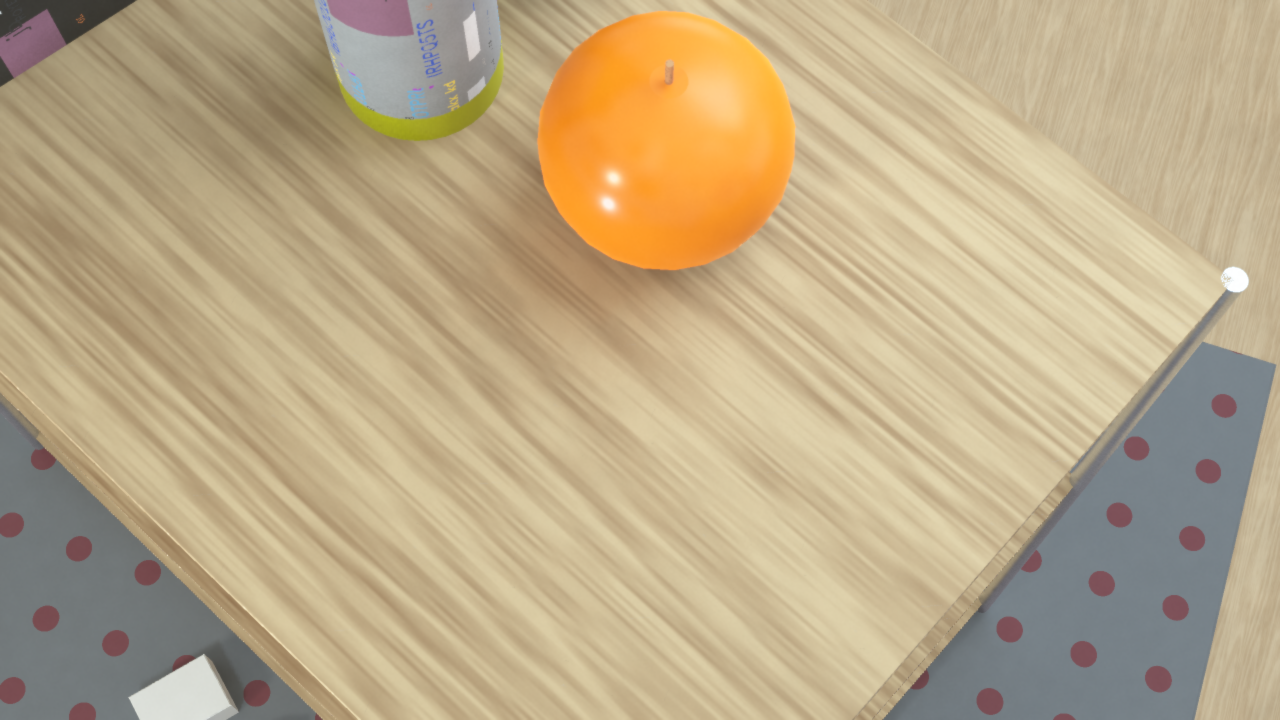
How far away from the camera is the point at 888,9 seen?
1.949m

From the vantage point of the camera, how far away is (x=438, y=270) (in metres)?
0.587

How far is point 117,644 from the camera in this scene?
39.16 inches

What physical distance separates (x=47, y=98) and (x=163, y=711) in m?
0.449

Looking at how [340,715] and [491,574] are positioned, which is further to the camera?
[340,715]

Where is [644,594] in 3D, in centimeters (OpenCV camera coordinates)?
(0.1, 7.1, 54.8)

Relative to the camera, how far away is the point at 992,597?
3.189ft

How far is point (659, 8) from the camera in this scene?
623 millimetres

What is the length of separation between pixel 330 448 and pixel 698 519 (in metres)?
0.117

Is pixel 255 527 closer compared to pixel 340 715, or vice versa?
pixel 255 527

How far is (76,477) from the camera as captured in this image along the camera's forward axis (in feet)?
3.324

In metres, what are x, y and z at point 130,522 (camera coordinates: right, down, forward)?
(-0.284, 0.090, 1.004)

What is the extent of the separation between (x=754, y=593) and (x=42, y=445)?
614 mm

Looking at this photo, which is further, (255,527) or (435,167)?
(435,167)

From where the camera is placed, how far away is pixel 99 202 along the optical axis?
59.5cm

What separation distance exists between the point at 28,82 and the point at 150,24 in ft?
0.148

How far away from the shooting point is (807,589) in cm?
54.9
